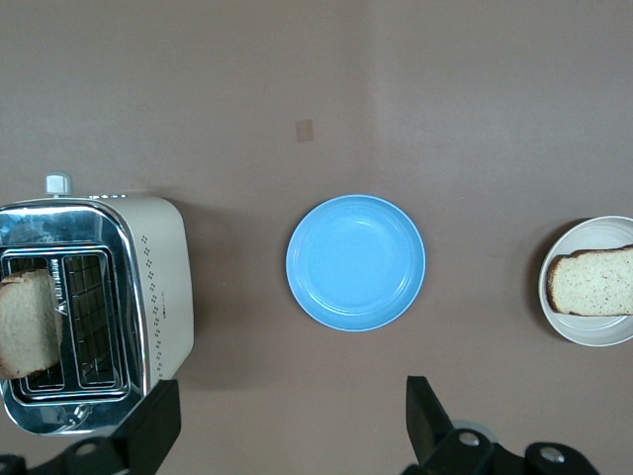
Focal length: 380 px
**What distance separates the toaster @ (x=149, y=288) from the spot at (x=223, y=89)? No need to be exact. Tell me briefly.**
Looks like 29 cm.

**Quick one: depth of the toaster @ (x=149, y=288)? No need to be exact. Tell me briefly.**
Looks like 40 cm.

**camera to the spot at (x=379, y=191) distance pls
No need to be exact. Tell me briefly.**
About 55 cm.

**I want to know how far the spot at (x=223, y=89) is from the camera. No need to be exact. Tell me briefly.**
That's 52 cm.

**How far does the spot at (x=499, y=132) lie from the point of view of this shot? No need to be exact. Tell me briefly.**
About 54 cm.

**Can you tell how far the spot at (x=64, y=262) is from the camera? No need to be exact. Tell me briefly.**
That's 37 cm.

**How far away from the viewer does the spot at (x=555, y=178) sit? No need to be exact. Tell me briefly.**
About 56 cm.

